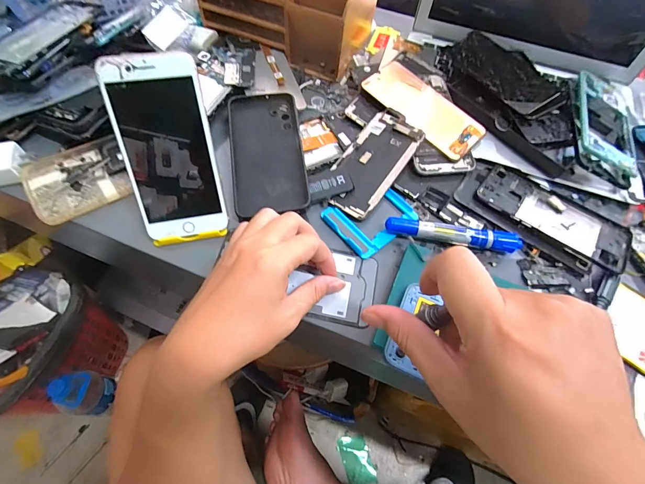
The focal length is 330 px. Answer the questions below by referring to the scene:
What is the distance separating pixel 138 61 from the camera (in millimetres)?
270

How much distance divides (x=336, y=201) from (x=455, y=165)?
0.150 meters

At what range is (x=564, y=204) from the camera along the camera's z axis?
1.219 feet

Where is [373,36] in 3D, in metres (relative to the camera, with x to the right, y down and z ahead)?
(0.080, -0.327, 0.532)

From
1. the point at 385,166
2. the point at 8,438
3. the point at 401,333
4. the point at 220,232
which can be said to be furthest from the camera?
the point at 8,438

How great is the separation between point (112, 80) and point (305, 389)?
677mm

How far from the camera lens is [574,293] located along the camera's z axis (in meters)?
0.326

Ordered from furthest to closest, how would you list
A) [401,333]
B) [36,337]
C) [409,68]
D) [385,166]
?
[36,337] → [409,68] → [385,166] → [401,333]

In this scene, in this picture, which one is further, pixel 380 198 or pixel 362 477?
pixel 362 477

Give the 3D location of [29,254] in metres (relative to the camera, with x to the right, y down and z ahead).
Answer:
(-0.613, 0.026, 0.699)

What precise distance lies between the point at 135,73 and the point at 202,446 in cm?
31.4

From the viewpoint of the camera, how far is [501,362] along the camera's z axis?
5.89 inches

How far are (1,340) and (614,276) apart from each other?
93.9 centimetres

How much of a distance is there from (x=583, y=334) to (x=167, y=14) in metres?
0.528

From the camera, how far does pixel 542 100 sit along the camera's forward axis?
1.353 ft

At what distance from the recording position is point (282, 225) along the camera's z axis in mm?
286

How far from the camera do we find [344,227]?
13.74 inches

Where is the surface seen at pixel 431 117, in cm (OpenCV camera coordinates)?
(13.2, -15.1, 40.4)

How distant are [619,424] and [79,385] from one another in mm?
817

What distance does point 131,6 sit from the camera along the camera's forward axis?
50.9 centimetres

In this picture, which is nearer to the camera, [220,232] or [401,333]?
[401,333]

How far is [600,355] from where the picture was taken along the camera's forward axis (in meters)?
0.153

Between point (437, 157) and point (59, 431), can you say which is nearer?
point (437, 157)
